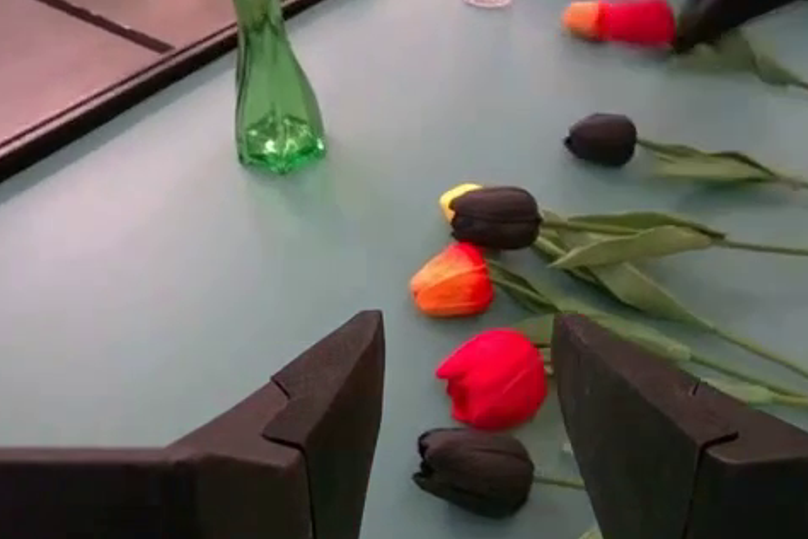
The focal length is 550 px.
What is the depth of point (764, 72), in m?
0.453
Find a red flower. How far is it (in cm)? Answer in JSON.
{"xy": [495, 372], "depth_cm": 24.8}
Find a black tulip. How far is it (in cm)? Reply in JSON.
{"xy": [476, 471], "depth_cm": 21.0}
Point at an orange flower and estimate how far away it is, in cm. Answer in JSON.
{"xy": [449, 283], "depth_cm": 27.8}
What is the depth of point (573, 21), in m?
0.489
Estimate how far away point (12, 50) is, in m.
2.153
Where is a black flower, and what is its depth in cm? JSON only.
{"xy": [495, 212], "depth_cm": 28.2}
